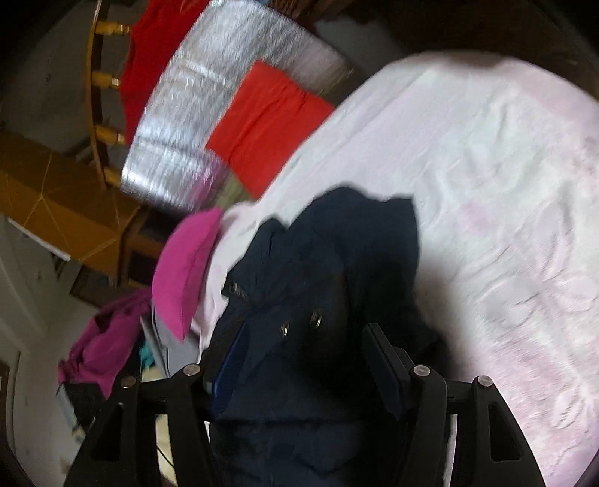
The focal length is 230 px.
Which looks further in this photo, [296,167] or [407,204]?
[296,167]

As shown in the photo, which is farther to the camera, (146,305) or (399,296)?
(146,305)

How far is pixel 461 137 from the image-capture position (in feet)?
0.576

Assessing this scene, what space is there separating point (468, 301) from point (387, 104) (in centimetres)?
33.9

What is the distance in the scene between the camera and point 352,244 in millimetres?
199

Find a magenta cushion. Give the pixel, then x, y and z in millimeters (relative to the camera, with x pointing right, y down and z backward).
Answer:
[187,270], at (-314, 26, -569)

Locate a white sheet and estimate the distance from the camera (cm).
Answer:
(486, 157), 14.7 cm

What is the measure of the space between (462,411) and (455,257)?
138mm

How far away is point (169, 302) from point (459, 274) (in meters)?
0.666

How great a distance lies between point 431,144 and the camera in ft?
0.684

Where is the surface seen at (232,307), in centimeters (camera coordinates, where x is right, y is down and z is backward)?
(-12.4, 8.3, -38.8)

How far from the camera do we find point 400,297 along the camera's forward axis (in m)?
0.151

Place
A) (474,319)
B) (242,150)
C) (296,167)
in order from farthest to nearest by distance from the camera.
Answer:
(242,150)
(296,167)
(474,319)

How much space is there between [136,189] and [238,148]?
1.864ft

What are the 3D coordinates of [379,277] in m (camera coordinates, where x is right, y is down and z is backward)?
(0.059, 0.013, -0.169)

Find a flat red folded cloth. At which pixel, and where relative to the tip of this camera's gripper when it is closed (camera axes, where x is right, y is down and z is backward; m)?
[265,127], offset (-0.114, -0.449, -0.489)

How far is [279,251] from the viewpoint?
0.324m

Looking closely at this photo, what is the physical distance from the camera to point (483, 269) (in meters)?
0.136

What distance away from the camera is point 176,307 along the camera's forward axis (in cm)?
56.9

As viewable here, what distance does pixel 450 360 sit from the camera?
0.133 metres
